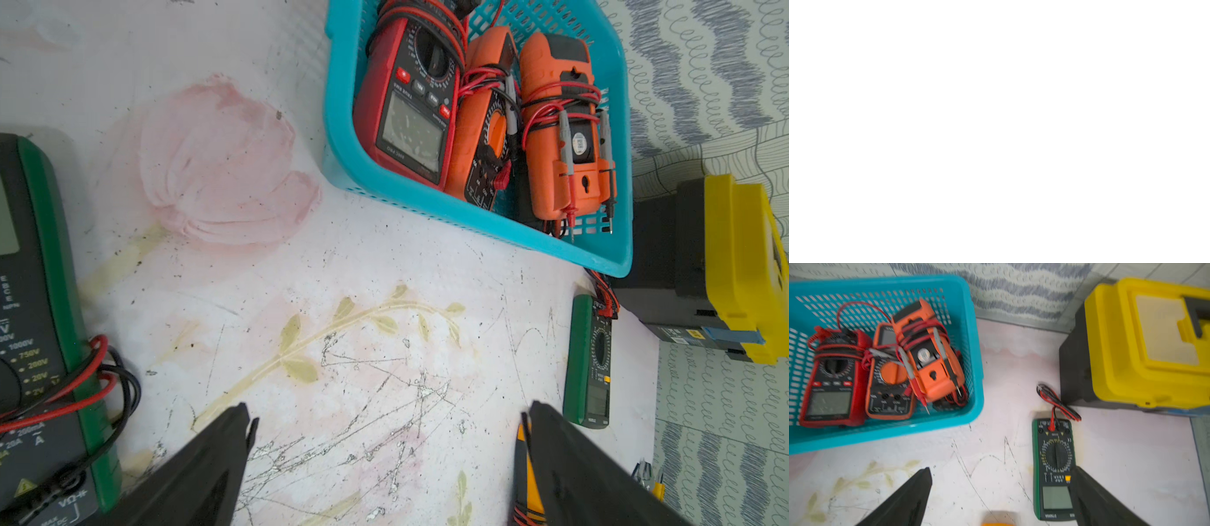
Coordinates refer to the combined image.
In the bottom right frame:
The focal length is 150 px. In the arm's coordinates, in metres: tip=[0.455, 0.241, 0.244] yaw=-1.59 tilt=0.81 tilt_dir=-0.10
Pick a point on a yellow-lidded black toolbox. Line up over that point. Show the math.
Yellow-lidded black toolbox: at (1142, 343)
Spot straight below the gripper: (988, 456)
Offset right in the image ≈ 0.178 m
Offset up in the image ≈ 0.129 m
Image right, in the arm's axes = (cos(yaw), sin(yaw)) = (cos(-1.59), sin(-1.59)) = (-0.019, -1.000)
Image up, in the arm's axes = (-sin(yaw), cos(yaw)) = (1.000, -0.019)
Move = offset right × image right + offset up × image up = 0.178 × (-0.019, -1.000) + 0.129 × (1.000, -0.019) = (0.126, -0.180) m
Goal = tip + move = (0.455, 0.241) + (0.126, -0.180) = (0.581, 0.061) m
Length of the move = √(0.126² + (-0.180)²) = 0.220 m
Lined up before the move (within 0.02 m)? 0.220 ≥ 0.02, so no
